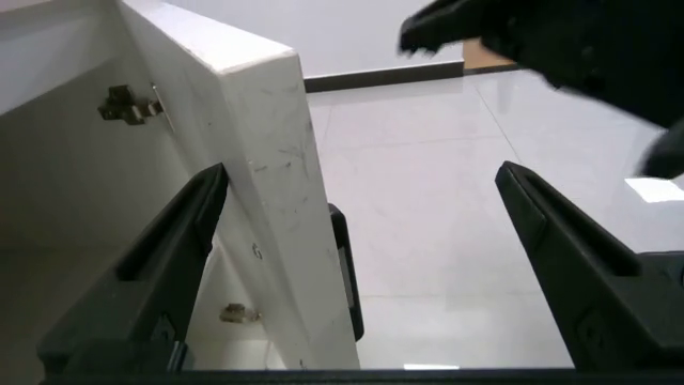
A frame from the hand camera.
- Depth to the spot at pixel column 523, row 202, please.
A: 8.7 inches
B: 4.1 inches
- B
- Estimate the camera's range to the spot at pixel column 199, row 228.
A: 3.9 inches
B: 6.2 inches
- A
- Give me the direct distance from the spot at pixel column 523, row 202 to the spot at pixel column 199, row 228.
A: 3.8 inches
B: 1.8 inches
- A
